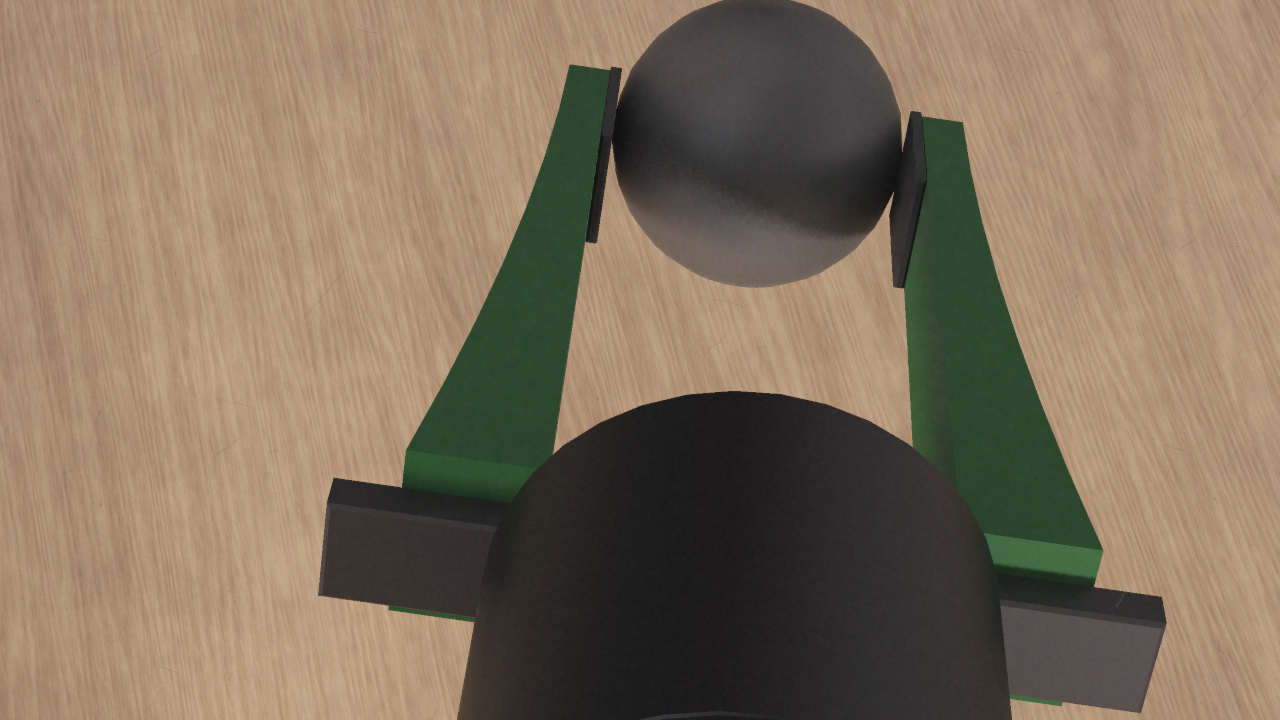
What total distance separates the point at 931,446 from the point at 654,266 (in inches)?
50.74

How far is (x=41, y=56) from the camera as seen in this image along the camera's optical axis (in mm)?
1711

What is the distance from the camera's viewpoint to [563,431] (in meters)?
1.570

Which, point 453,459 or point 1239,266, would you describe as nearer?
point 453,459

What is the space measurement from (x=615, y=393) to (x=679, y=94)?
3.918 ft

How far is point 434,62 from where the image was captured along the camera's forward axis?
5.588ft

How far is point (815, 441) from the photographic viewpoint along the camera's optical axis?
28.2 centimetres

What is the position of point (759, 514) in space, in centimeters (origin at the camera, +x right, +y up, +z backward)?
(1.2, -1.5, -26.9)

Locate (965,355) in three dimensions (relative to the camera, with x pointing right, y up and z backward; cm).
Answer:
(4.0, 0.1, -34.0)

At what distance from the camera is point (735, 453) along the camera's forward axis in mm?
278

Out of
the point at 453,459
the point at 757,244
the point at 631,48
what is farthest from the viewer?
the point at 631,48

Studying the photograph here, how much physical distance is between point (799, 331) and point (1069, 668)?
1.298 meters

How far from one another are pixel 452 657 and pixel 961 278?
3.819 feet

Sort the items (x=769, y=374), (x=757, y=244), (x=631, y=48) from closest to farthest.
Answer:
(x=757, y=244) → (x=769, y=374) → (x=631, y=48)

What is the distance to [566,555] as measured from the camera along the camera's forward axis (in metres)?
0.273

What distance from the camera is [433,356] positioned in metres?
1.596

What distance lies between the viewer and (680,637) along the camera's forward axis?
25.2 cm

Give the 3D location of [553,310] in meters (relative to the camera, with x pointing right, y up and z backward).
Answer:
(-0.011, 0.006, -0.335)

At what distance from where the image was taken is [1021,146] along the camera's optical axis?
5.460 ft

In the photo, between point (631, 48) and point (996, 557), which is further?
point (631, 48)

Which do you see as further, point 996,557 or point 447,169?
point 447,169

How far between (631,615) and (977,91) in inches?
57.31

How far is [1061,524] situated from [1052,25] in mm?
1436
